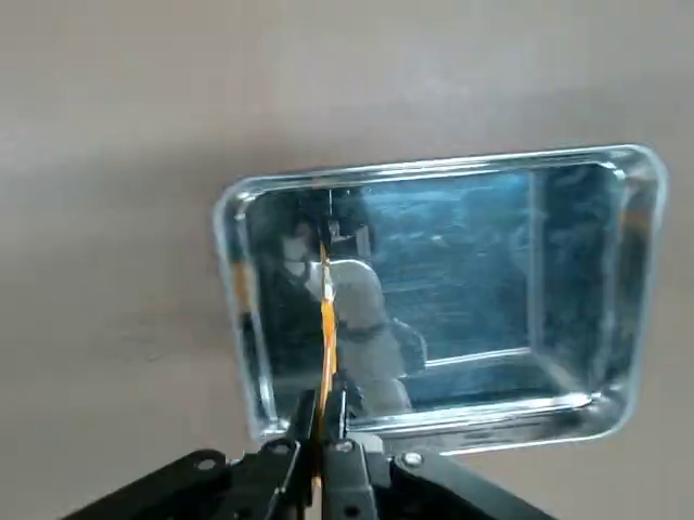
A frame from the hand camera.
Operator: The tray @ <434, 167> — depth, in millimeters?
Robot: approximately 254 mm
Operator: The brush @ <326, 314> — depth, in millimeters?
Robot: approximately 196 mm
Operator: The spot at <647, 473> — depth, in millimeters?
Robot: approximately 339 mm
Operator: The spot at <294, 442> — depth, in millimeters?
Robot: approximately 112 mm
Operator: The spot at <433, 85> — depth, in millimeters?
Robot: approximately 246 mm
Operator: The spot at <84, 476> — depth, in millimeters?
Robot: approximately 312 mm
